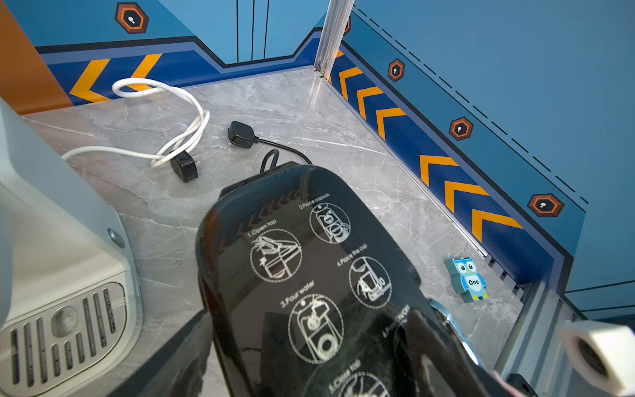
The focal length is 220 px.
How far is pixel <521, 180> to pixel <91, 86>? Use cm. 81.6 cm
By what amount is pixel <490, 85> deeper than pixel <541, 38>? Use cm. 6.8 cm
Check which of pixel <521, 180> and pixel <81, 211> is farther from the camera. pixel <521, 180>
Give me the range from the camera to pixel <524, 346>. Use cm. 37.8 cm
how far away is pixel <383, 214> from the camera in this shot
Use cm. 44.0 cm
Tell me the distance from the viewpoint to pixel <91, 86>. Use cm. 40.0 cm
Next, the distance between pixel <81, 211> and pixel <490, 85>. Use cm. 62.1 cm
